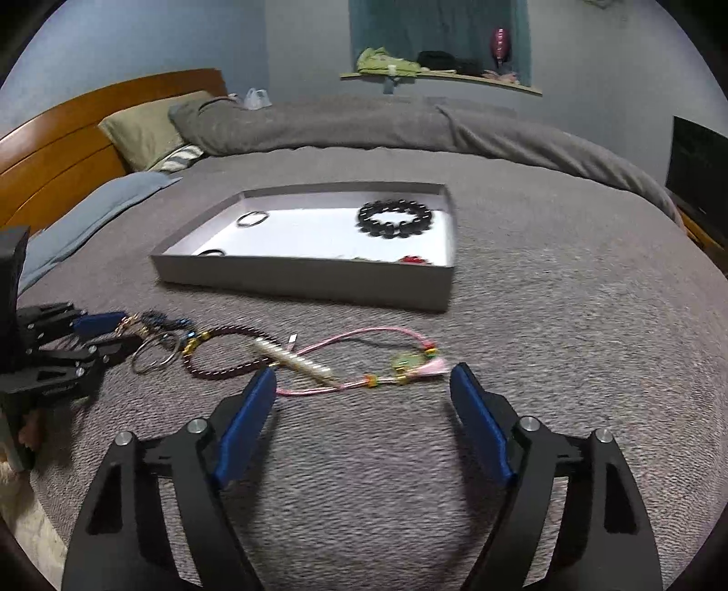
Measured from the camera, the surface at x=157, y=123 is 77.7 centimeters away.
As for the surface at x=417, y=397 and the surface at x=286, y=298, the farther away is the surface at x=286, y=298.
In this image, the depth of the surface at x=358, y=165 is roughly 53.5 centimeters.
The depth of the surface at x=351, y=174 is 48.8 centimeters.
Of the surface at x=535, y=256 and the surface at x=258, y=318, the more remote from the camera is the surface at x=535, y=256.
